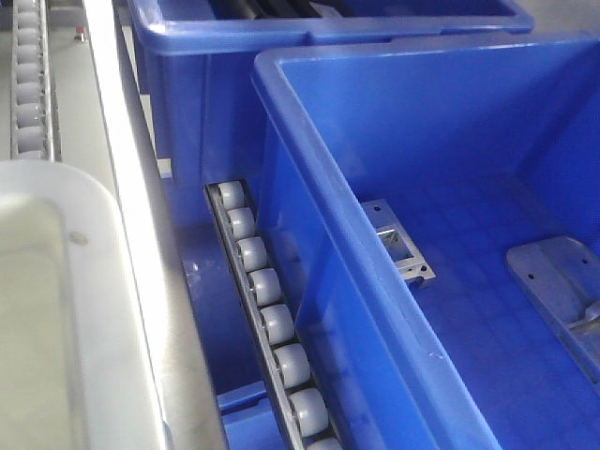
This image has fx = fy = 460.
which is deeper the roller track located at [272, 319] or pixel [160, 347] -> The roller track located at [272, 319] is farther.
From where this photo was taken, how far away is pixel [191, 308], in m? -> I'd estimate 0.349 m.
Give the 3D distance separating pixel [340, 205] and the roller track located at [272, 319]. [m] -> My estimate is 0.184 m.
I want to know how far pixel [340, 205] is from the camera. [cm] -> Maybe 24.1 cm.
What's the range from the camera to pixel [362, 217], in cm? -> The camera is 22.8 cm from pixel [362, 217].
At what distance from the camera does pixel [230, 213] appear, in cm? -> It's 46.7 cm away.
